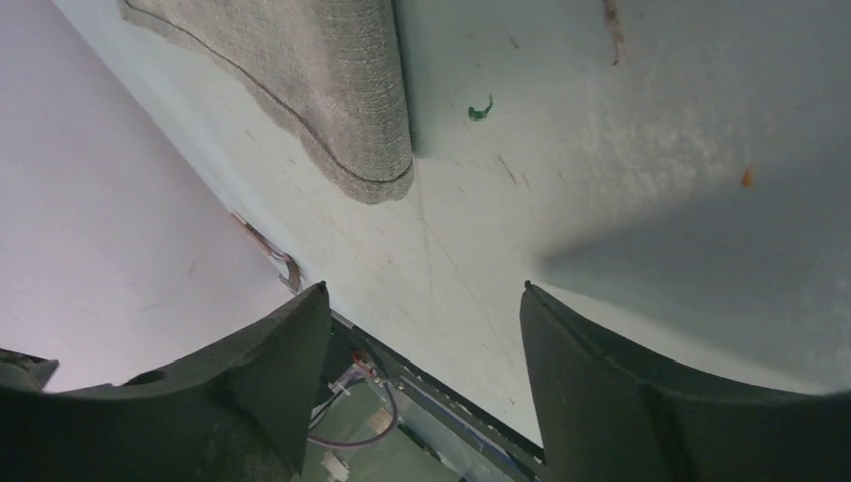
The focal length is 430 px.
The off-center distance of the tiny green scrap at (x=477, y=114) from the gripper centerline is 1.5 cm right.
Ignoring sideways offset, the tiny green scrap at (x=477, y=114) is ahead of the fingertips along the tool axis by 1.9 cm.
